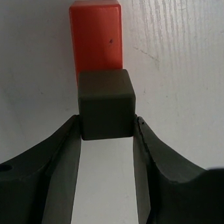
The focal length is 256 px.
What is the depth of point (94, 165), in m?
0.232
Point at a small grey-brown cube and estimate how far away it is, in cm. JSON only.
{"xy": [106, 103], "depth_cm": 12.9}
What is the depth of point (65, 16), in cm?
17.2
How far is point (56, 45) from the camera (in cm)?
18.1
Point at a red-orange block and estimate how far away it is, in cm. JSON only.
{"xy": [96, 33], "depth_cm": 14.9}
